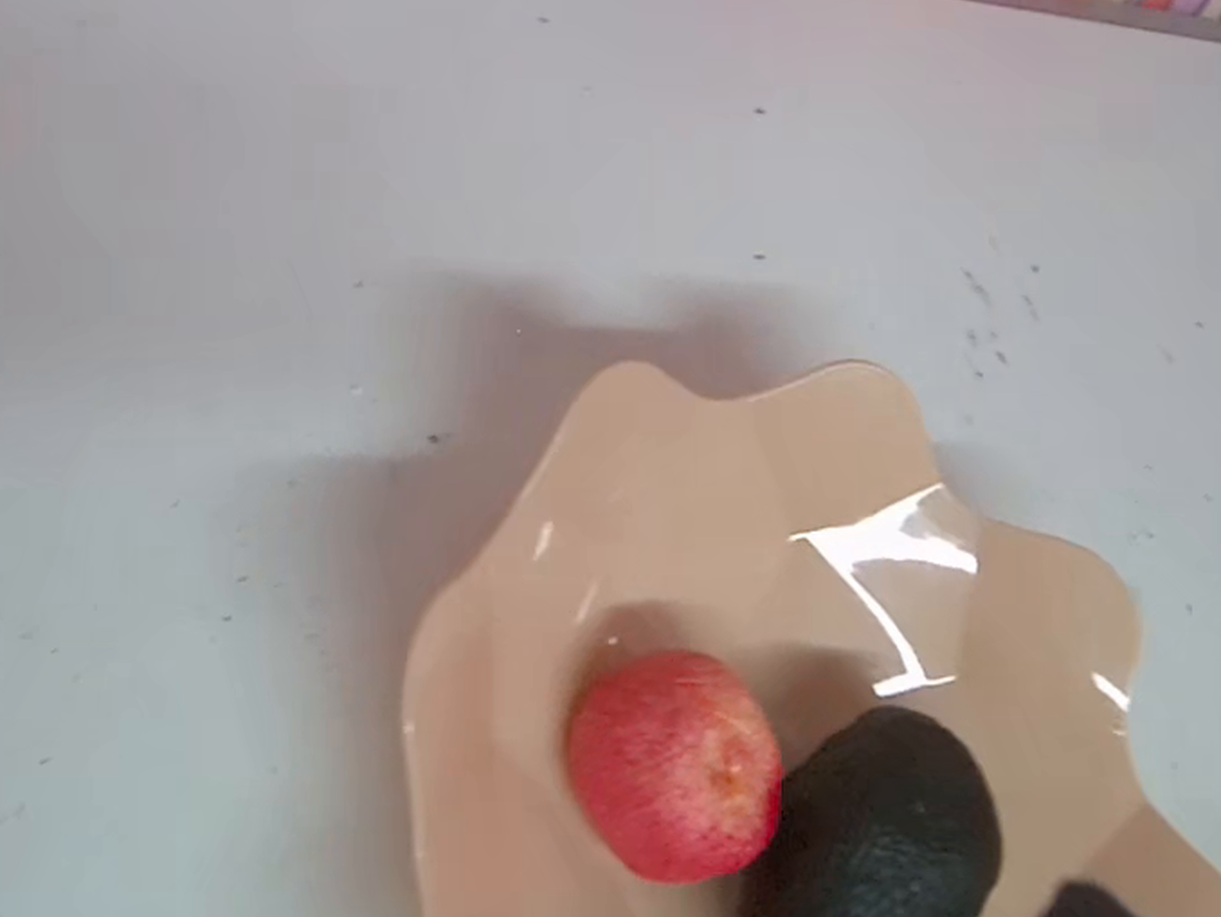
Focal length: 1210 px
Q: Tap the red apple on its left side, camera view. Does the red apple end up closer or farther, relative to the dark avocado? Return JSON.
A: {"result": "closer"}
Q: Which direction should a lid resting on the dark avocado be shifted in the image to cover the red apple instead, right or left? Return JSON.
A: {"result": "left"}
